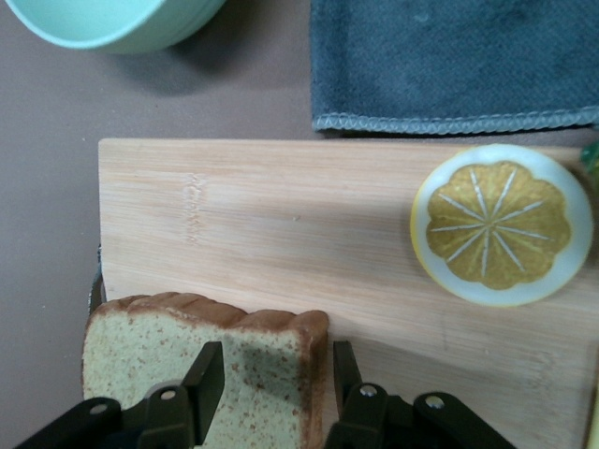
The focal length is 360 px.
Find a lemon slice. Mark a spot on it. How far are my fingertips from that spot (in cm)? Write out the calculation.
Where the fingertips would meet: at (277, 357), depth ≈ 16.4 cm
Lemon slice: at (502, 220), depth ≈ 12.8 cm
Forward = object depth - fingertip depth = 12.8 - 16.4 = -3.6 cm
Right of the fingertips ≈ 8.2 cm
Down from the fingertips ≈ -6.2 cm
Total distance = √(forward² + right² + down²) = √((-3.6)² + 8.2² + (-6.2)²) = 10.9 cm
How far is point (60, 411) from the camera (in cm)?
26.5
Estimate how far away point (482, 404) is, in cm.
14.1
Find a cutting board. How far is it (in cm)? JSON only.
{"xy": [296, 226], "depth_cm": 16.3}
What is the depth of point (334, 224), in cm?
15.6
